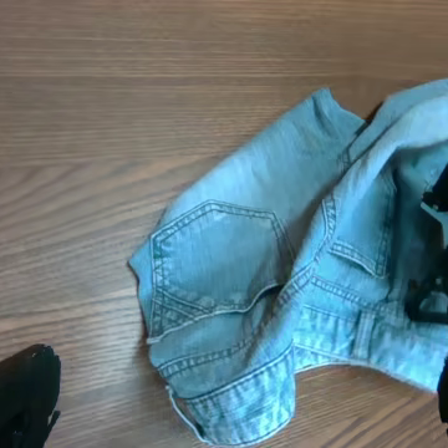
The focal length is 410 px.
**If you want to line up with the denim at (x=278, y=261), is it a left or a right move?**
right

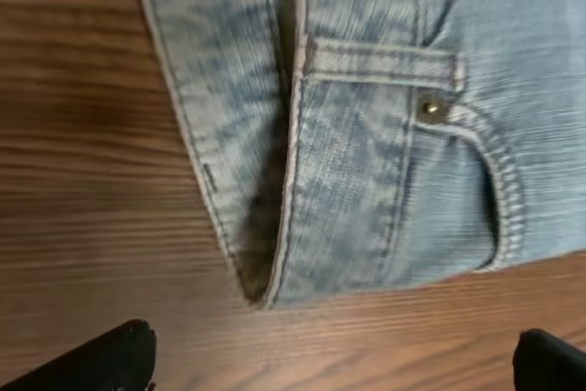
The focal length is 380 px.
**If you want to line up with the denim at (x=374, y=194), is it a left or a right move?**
right

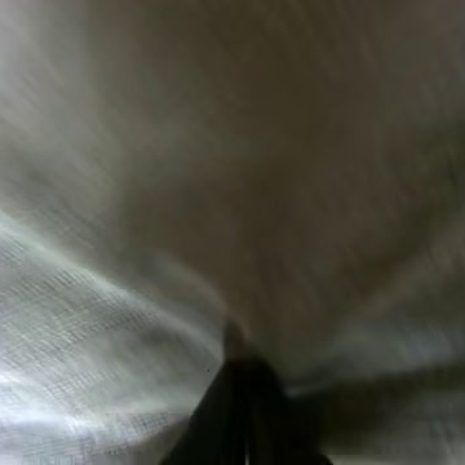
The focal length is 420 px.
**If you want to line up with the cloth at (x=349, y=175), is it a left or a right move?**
right

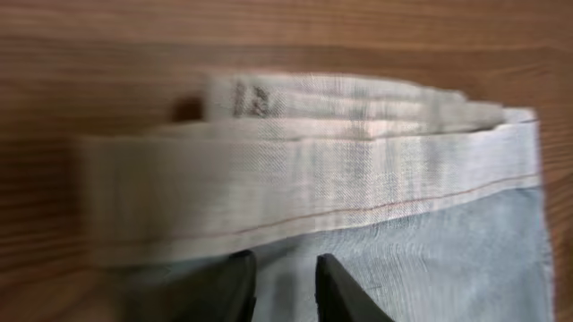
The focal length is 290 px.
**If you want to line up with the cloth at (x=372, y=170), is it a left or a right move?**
right

